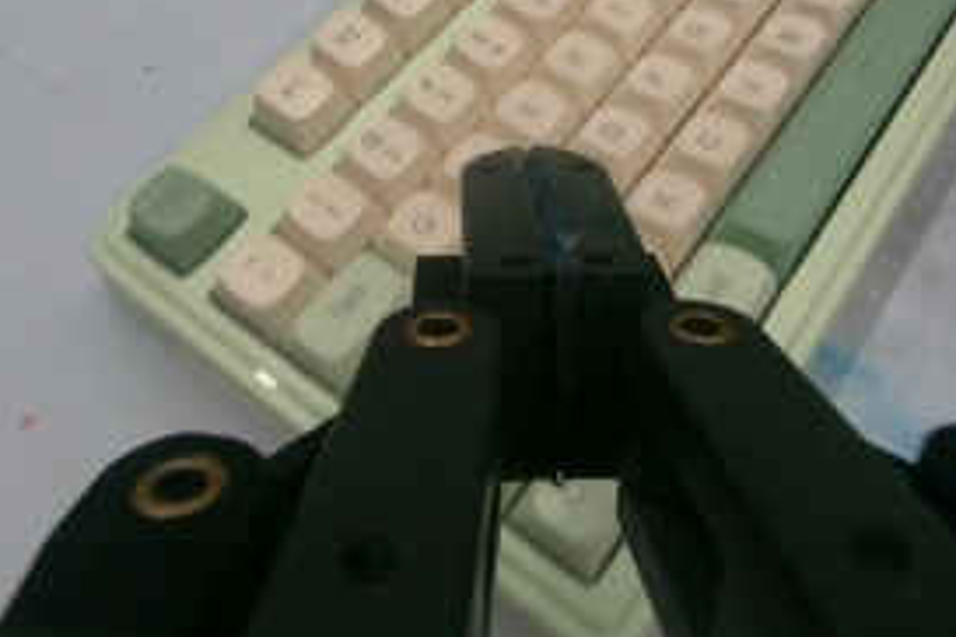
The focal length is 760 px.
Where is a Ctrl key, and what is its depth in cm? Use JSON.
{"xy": [183, 218], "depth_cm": 15.8}
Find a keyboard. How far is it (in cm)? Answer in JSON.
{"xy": [705, 12], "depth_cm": 18.3}
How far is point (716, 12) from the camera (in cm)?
18.3
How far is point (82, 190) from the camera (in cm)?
21.5
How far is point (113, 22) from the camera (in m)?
0.253
